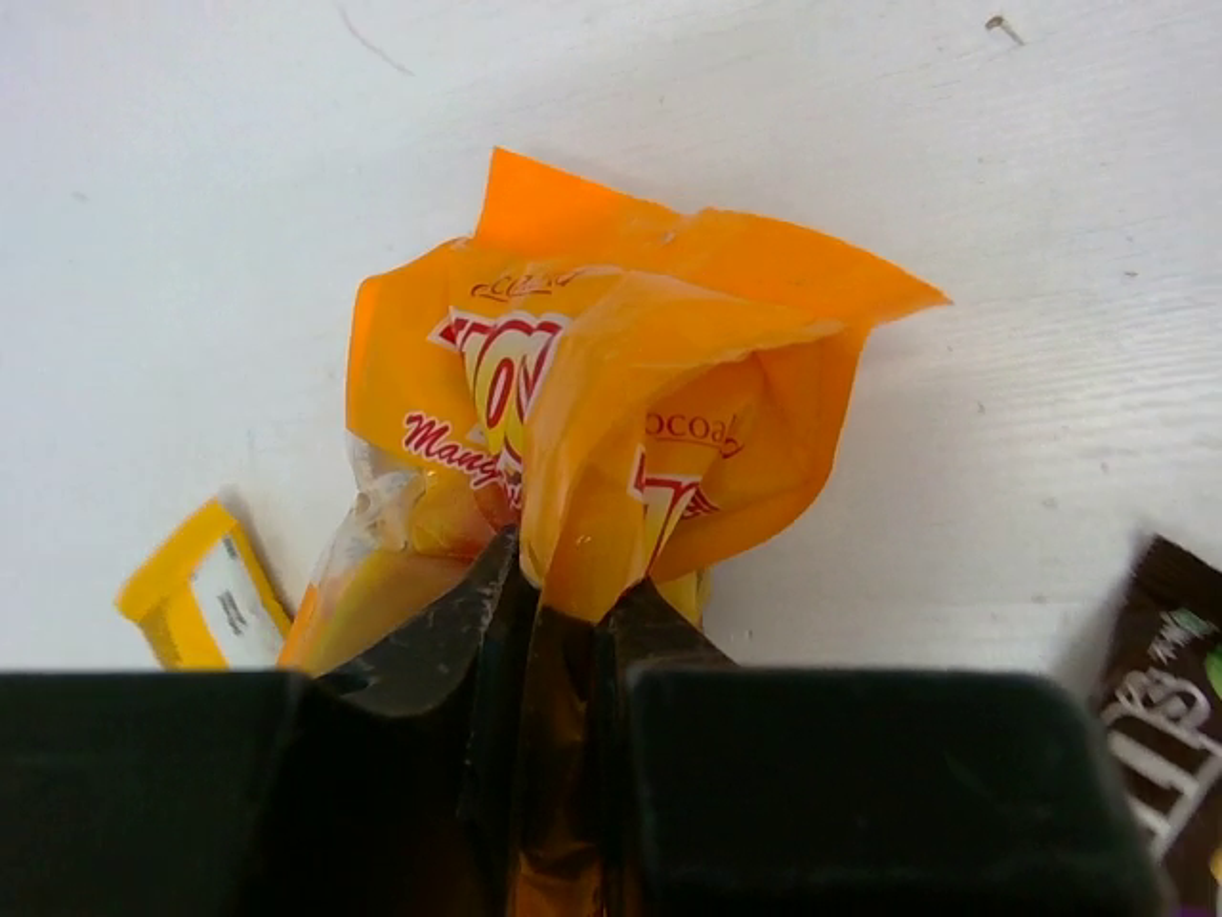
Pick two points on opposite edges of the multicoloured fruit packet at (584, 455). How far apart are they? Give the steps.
Physical size ≈ 10.3 cm
Opposite edges: (348, 395), (803, 511)
Apparent size = √((803 - 348)² + (511 - 395)²) = 470 px
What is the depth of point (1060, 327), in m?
0.175
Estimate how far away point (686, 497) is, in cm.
13.2
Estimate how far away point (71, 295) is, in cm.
30.8
